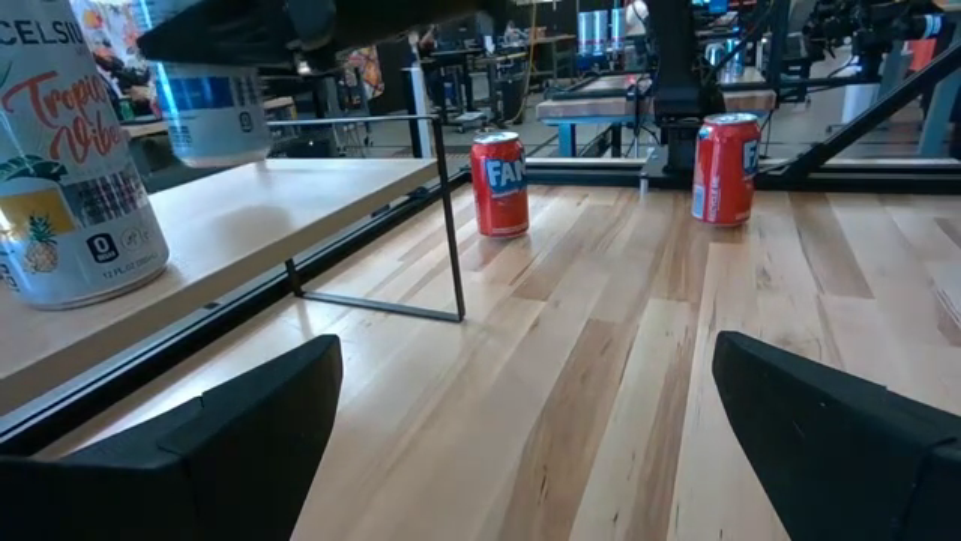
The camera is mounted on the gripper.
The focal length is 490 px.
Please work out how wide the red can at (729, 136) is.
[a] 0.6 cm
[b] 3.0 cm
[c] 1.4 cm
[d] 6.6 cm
d
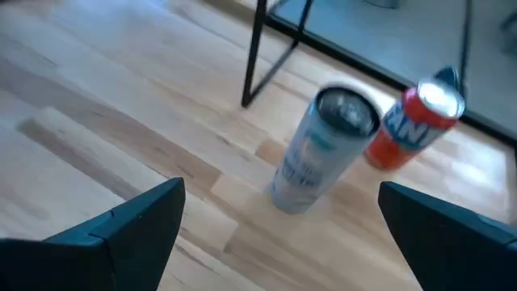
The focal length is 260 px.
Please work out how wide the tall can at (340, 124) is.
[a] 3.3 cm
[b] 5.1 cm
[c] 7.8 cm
b
